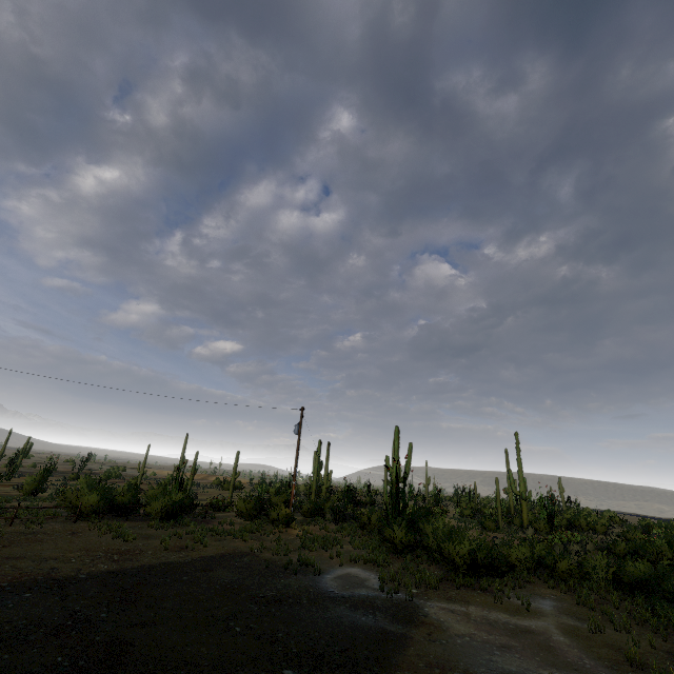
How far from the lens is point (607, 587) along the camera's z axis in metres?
15.1

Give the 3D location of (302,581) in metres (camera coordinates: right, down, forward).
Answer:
(-1.21, 8.66, 11.91)

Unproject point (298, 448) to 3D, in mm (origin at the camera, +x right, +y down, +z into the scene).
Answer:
(-2768, 8000, 24266)

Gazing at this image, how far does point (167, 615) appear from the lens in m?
8.04

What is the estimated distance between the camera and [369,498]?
51375 mm

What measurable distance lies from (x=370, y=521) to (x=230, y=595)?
54.0ft

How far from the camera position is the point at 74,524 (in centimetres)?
1644

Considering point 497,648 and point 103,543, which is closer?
point 497,648

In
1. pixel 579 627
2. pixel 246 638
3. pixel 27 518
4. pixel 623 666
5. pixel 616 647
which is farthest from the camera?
pixel 27 518

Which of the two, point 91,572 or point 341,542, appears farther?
point 341,542

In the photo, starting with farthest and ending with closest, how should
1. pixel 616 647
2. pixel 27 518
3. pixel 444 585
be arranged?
pixel 27 518
pixel 444 585
pixel 616 647

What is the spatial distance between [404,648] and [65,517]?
18095 millimetres

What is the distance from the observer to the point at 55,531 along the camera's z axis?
594 inches

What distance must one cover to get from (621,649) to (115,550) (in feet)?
56.2

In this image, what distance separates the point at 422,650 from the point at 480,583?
277 inches

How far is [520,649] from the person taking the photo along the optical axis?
27.8 feet

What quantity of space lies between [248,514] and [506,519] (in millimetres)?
32966

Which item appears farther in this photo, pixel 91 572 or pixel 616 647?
pixel 91 572

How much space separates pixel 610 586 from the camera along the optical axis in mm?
15086

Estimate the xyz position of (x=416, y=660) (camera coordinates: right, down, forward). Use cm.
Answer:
(172, 700, 729)

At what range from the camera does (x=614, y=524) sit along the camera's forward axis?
49.8 meters

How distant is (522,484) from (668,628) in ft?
86.7

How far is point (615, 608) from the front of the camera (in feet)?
41.2
